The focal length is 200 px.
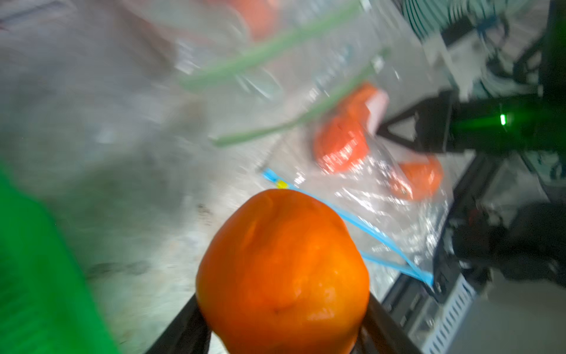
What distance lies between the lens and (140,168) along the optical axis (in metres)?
0.230

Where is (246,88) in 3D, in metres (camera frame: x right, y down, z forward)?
(-0.048, -0.119, 0.279)

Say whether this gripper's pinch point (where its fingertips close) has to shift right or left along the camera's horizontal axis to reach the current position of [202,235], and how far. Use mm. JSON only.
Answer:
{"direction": "left", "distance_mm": 92}

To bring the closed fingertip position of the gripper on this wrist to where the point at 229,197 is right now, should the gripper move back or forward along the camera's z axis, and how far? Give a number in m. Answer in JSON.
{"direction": "forward", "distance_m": 0.157}

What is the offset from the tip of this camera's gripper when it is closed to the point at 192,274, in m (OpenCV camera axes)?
(-0.102, 0.052, 0.134)

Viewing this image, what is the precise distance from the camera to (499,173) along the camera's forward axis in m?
0.398

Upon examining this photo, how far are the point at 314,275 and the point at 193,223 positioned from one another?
0.208 meters

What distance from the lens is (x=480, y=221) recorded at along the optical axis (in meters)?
0.322

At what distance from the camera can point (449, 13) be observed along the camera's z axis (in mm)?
407

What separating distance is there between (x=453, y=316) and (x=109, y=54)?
0.598 meters

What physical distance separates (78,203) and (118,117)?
0.317 ft

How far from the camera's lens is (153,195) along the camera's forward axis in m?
0.230

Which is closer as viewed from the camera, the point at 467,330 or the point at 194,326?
the point at 194,326

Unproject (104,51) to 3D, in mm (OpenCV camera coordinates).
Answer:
(-210, -143, 237)

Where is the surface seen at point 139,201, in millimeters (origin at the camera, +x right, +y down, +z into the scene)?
(-160, 23, 226)

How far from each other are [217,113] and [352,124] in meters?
0.179

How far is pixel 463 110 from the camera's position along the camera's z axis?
215 mm

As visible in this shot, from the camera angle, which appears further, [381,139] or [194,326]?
[381,139]

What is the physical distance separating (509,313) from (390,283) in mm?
256

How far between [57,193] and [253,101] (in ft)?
0.782

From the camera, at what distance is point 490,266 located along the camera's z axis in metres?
0.289

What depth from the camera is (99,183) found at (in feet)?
0.714

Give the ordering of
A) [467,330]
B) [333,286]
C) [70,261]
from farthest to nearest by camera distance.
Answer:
1. [467,330]
2. [70,261]
3. [333,286]

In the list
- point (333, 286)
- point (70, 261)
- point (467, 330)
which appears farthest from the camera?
point (467, 330)

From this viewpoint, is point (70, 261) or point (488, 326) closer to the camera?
point (70, 261)

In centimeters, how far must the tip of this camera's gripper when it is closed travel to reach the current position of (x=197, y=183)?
18.7

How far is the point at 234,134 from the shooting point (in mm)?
266
